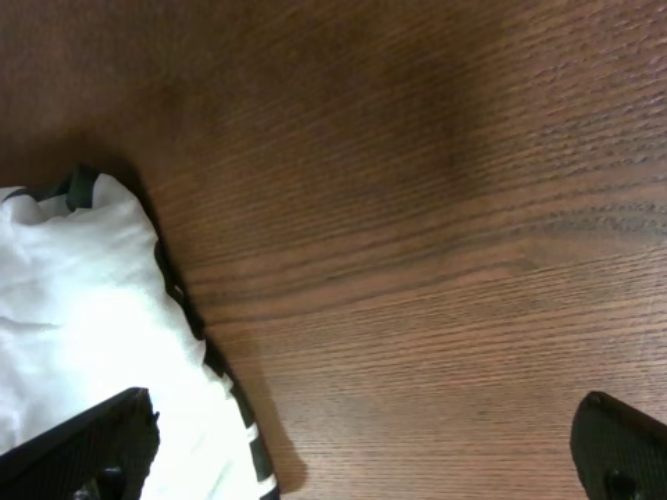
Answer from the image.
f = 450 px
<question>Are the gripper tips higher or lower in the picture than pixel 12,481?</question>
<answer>higher</answer>
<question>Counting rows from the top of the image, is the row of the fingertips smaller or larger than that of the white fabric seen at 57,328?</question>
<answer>larger</answer>
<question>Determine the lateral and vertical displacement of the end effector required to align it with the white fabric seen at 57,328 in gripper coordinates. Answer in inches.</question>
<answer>left: 5.5, then down: 1.8</answer>
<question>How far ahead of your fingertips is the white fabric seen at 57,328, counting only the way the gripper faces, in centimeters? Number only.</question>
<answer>9.5</answer>
